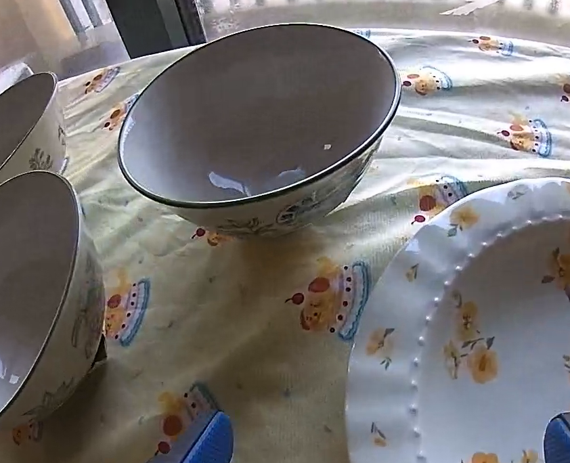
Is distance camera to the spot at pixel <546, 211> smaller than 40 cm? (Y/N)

Y.

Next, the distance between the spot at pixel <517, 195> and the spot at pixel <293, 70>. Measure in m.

~0.13 m

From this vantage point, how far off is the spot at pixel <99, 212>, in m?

Estimated at 0.25 m.

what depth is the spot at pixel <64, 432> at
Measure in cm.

The spot at pixel <64, 432> sits about 18 cm away.

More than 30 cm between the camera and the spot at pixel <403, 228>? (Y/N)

N.

